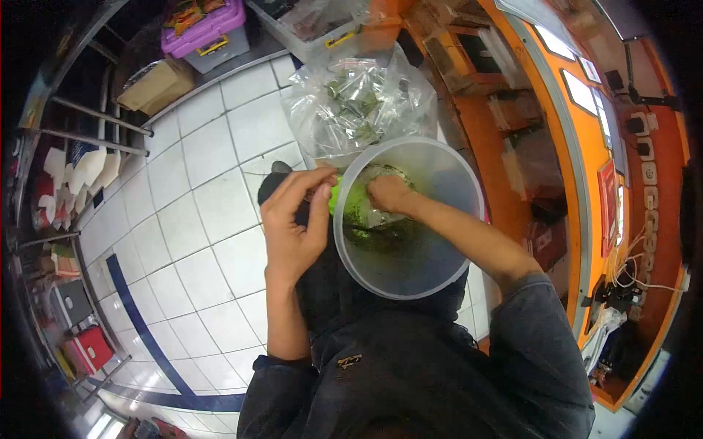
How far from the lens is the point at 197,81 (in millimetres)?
805

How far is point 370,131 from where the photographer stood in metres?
0.45

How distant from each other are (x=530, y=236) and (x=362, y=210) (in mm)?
829

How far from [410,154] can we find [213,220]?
0.91 metres

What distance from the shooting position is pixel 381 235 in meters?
0.55

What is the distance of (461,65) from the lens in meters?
0.60

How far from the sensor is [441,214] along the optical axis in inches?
14.34

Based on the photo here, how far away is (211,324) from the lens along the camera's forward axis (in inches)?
37.45

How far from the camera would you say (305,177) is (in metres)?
0.22

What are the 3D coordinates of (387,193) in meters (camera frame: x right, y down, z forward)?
(0.067, -0.049, 0.434)

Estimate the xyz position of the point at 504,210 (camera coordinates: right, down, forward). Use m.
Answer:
(0.635, -0.031, 0.792)

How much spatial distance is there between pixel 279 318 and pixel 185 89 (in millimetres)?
1204

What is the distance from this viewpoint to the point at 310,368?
0.31 m

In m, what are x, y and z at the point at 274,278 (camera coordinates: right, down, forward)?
(-0.095, 0.073, 0.256)

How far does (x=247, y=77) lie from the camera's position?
0.93m
